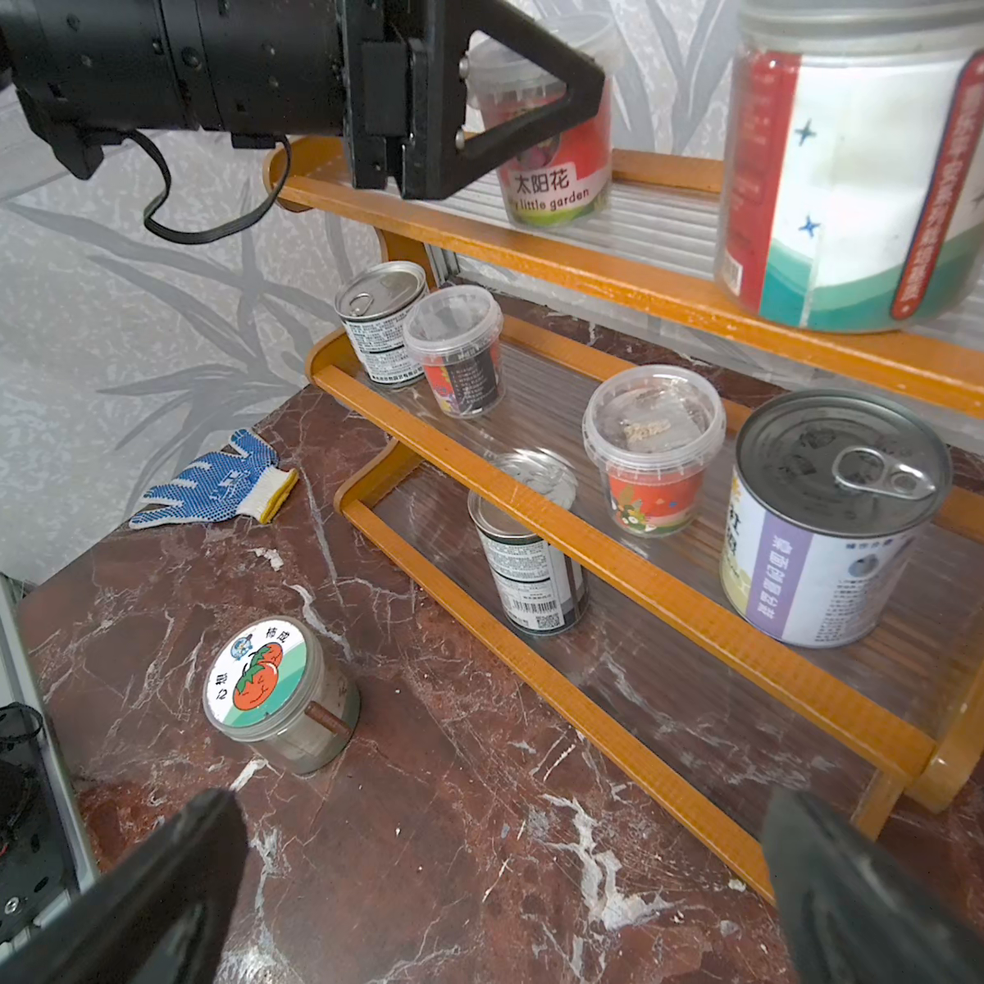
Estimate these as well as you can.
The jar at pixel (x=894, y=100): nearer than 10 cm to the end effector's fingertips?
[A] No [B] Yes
[A] No

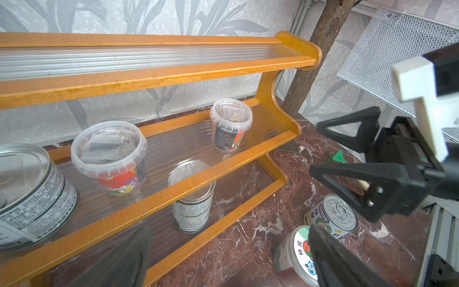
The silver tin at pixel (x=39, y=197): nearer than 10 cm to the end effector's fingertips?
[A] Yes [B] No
[B] No

